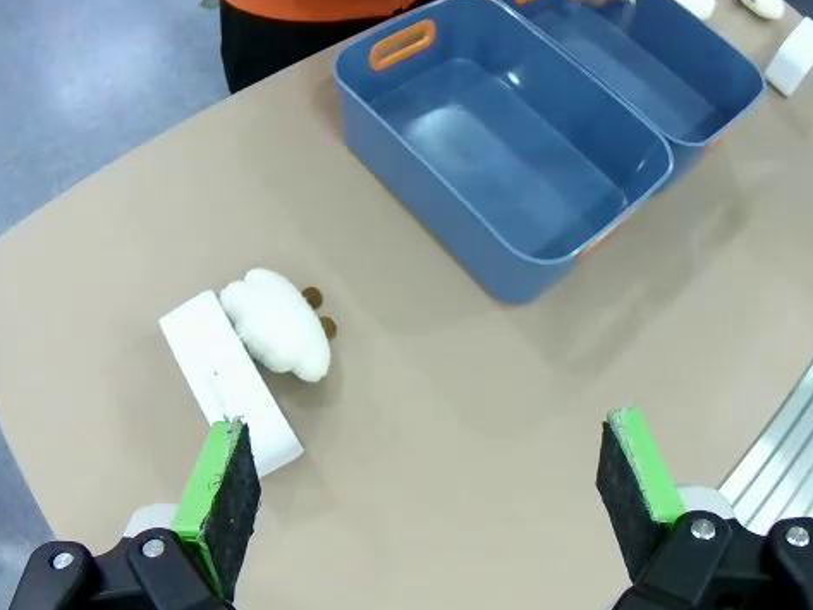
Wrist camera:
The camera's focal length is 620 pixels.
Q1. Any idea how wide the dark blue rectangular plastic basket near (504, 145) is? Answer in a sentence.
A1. To fit around the dark blue rectangular plastic basket near (504, 145), the fingers should spread 288 mm.

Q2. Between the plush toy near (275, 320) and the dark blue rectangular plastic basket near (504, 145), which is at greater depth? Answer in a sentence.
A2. Of the two, the plush toy near (275, 320) and the dark blue rectangular plastic basket near (504, 145), the farther is the dark blue rectangular plastic basket.

